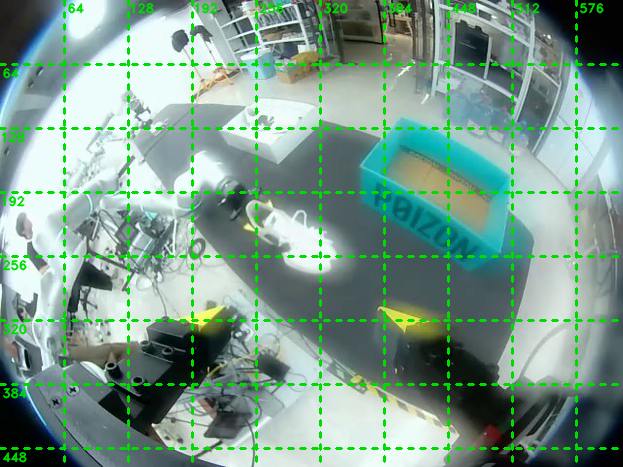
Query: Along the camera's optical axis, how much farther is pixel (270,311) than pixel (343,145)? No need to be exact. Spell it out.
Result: Fifty centimetres.
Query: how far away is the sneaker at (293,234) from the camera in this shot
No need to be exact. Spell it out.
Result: Fifty-two centimetres.
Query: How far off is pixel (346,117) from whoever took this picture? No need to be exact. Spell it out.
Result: One hundred ninety-nine centimetres.
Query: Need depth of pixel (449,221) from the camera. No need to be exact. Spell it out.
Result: Thirty-eight centimetres.
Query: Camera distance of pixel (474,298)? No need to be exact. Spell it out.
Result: Forty centimetres.
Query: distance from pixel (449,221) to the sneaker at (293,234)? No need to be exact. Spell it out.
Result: Thirty-eight centimetres.
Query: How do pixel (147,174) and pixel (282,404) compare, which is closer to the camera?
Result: Pixel (282,404).
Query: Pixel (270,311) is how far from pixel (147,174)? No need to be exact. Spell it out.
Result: Three hundred eighteen centimetres.
